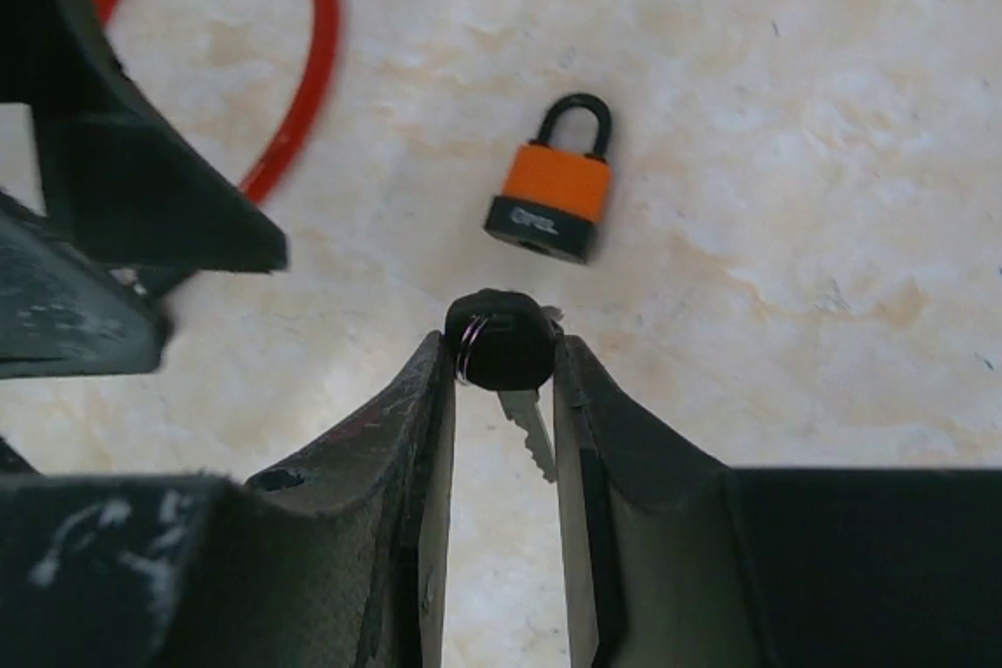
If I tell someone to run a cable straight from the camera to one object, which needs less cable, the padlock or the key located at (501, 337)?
the key
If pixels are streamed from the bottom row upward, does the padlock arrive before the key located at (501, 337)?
no
